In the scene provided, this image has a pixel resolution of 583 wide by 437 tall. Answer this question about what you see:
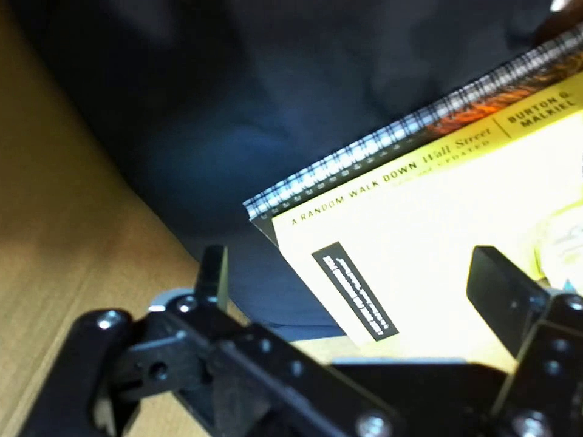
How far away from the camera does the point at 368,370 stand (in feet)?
0.315

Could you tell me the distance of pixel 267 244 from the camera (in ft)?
1.105

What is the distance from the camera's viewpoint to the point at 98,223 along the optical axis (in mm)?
293

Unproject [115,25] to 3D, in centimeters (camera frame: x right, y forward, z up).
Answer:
(-10.2, 25.2, 11.1)

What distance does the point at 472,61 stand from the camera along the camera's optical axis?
255mm

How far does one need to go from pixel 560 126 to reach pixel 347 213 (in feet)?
0.396

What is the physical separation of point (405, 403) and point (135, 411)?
0.068 meters

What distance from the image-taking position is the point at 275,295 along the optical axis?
1.228 ft

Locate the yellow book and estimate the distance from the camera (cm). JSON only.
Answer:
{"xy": [440, 243], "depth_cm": 29.7}

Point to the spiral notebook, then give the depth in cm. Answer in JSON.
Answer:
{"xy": [422, 121], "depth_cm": 27.1}

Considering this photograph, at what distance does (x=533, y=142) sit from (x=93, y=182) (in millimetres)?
273

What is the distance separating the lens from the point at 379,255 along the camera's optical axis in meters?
0.299

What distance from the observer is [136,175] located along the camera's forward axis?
0.322 metres

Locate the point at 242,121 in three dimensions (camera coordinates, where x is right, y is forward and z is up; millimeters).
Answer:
(-30, 275, 60)

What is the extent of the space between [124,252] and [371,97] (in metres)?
0.193

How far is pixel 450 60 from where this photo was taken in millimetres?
253
